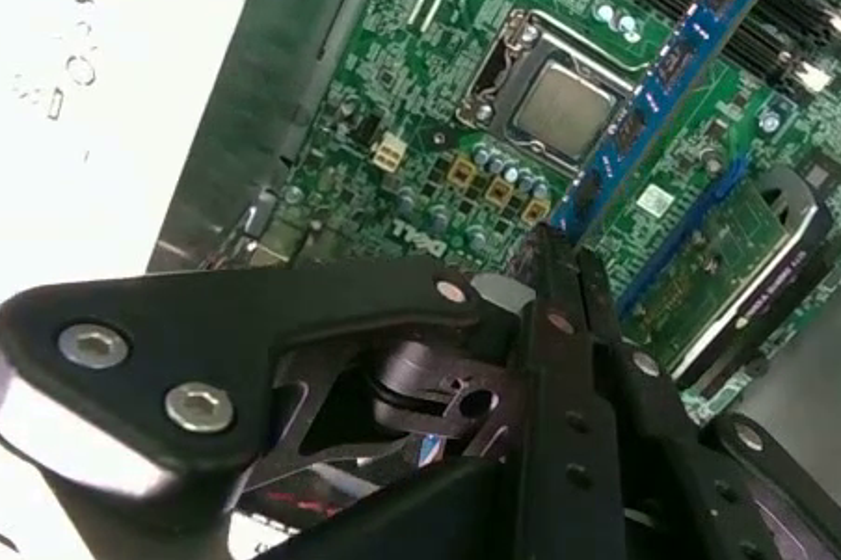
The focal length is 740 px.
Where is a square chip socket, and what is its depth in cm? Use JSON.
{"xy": [546, 92], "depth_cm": 29.4}
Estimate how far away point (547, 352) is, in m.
0.115
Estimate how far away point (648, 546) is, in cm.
9.3
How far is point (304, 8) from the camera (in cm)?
22.0
